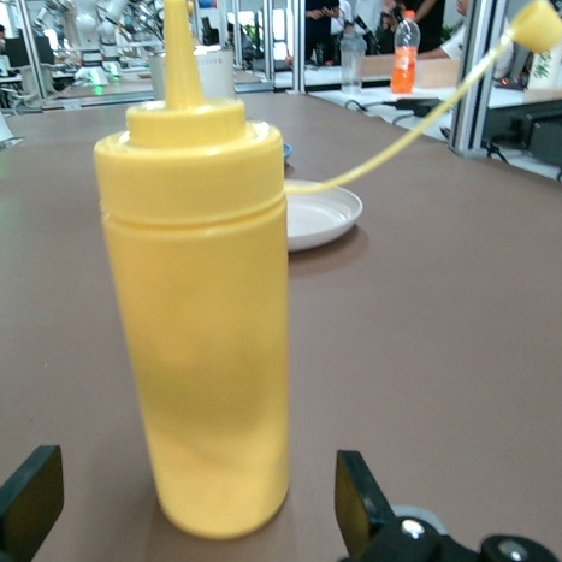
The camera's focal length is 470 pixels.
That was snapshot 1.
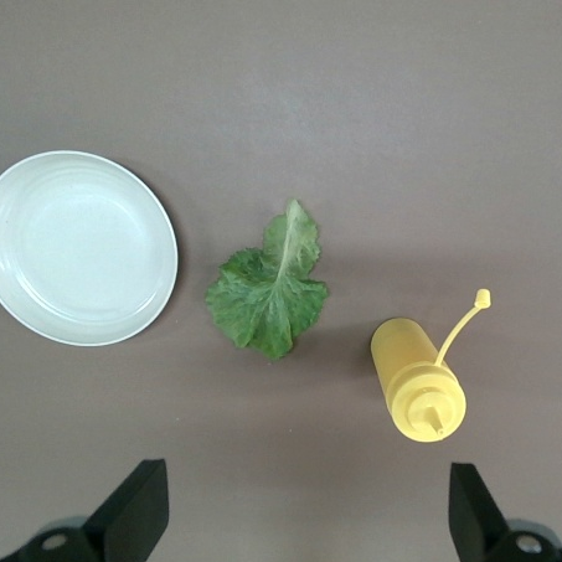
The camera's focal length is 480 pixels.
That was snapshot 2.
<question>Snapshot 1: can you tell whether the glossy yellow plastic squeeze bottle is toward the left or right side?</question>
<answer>left</answer>
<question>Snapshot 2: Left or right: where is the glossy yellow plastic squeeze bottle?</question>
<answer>right</answer>
